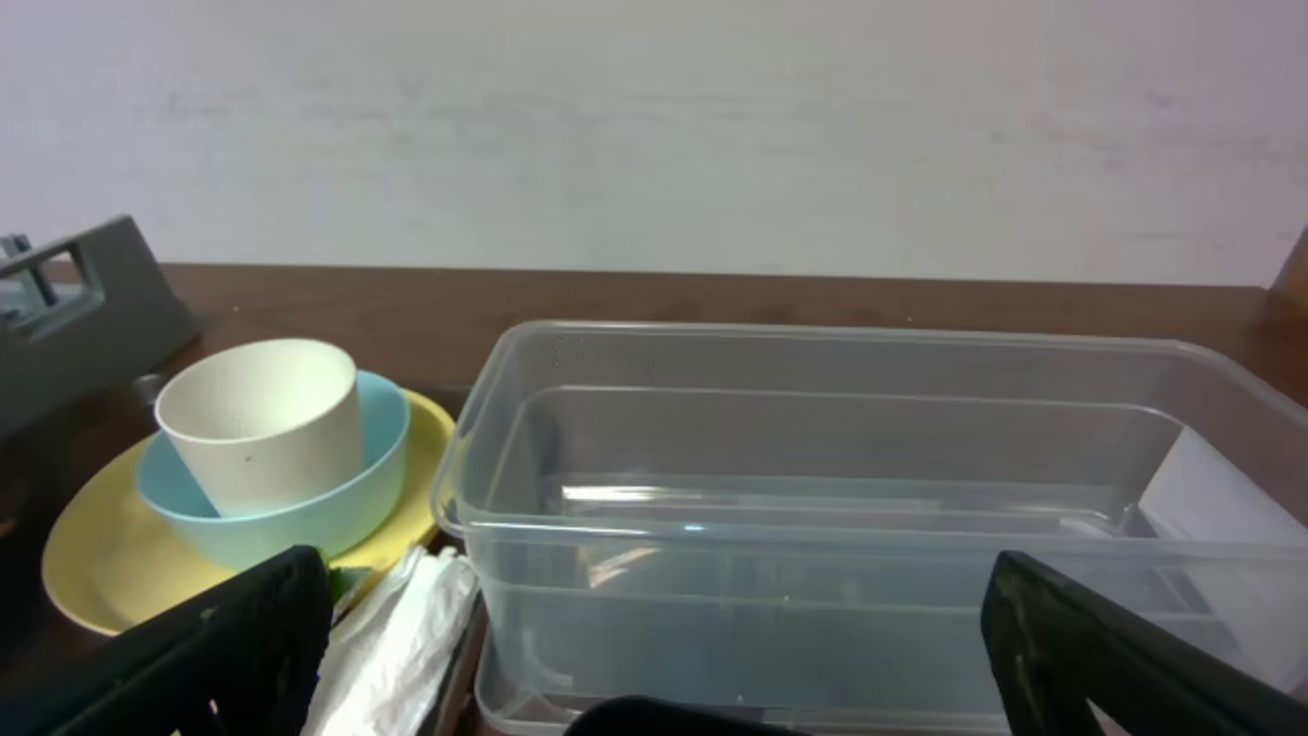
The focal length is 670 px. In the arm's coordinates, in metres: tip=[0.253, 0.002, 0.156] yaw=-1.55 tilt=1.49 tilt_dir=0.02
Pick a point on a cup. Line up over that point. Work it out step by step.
Cup: at (256, 411)
Spot straight below the gripper: below the image
Gap right in the image ≈ -0.186 m
Gap up in the image ≈ 0.190 m
Image right, in the arm's axes = (cos(yaw), sin(yaw)) = (cos(-1.55), sin(-1.55)) = (0.021, -1.000)
Image up, in the arm's axes = (-sin(yaw), cos(yaw)) = (1.000, 0.021)
Move = gap right · image right + gap up · image up = -0.186 · (0.021, -1.000) + 0.190 · (1.000, 0.021) = (0.186, 0.190) m
Target = tip + move = (0.253, 0.002) + (0.186, 0.190) = (0.439, 0.192) m
Length of the move = √(0.186² + 0.190²) = 0.266 m
Lined up before moving (within 0.02 m)? 0.266 ≥ 0.02, so no
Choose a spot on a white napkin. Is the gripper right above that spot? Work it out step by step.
White napkin: at (393, 642)
Spot straight below the gripper: below the image
Gap right in the image ≈ -0.101 m
Gap up in the image ≈ 0.100 m
Image right, in the arm's axes = (cos(yaw), sin(yaw)) = (cos(-1.55), sin(-1.55)) = (0.021, -1.000)
Image up, in the arm's axes = (-sin(yaw), cos(yaw)) = (1.000, 0.021)
Move = gap right · image right + gap up · image up = -0.101 · (0.021, -1.000) + 0.100 · (1.000, 0.021) = (0.098, 0.103) m
Target = tip + move = (0.253, 0.002) + (0.098, 0.103) = (0.351, 0.105) m
Length of the move = √(0.098² + 0.103²) = 0.142 m
Lined up (within 0.02 m)? 0.142 ≥ 0.02, so no
